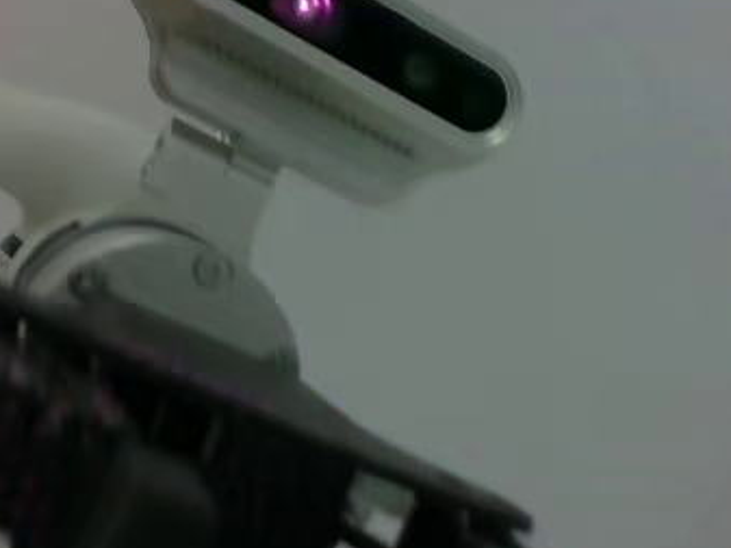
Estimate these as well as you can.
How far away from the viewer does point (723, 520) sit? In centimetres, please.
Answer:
69.6 cm
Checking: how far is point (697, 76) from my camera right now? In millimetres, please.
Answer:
676 mm
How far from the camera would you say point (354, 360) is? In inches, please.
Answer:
26.6 in
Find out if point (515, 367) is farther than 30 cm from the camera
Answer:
yes
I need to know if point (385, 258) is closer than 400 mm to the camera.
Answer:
no
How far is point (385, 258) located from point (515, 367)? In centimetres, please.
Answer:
8.9 cm
